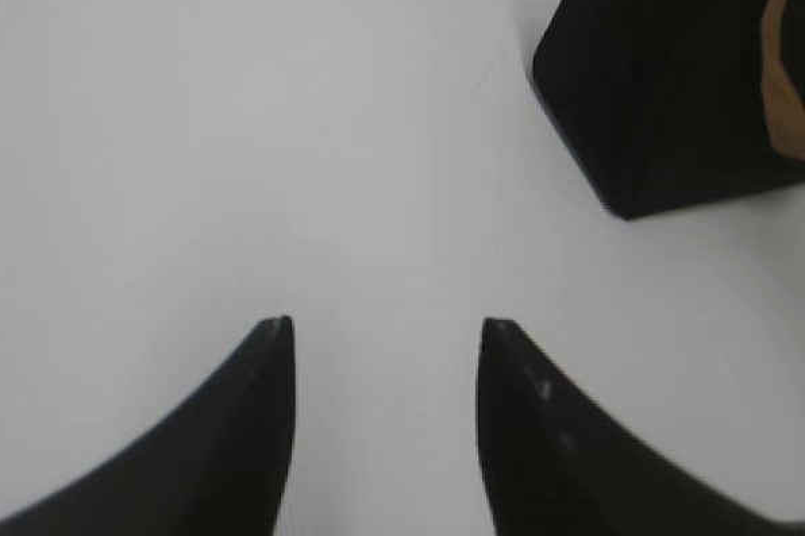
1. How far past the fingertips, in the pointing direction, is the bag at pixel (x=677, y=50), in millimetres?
280 millimetres
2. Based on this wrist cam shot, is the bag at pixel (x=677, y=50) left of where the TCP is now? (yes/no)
no
